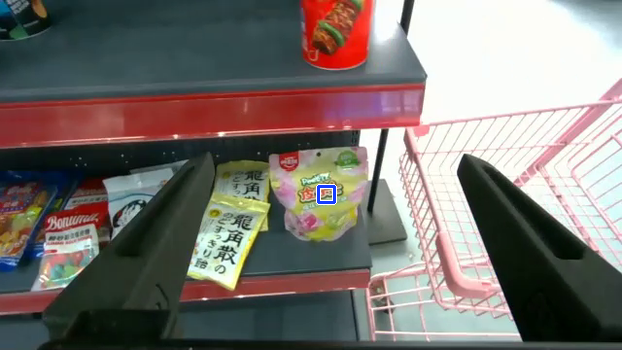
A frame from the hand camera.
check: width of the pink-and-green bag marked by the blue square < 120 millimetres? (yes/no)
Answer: no
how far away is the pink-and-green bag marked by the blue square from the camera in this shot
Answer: 560 millimetres
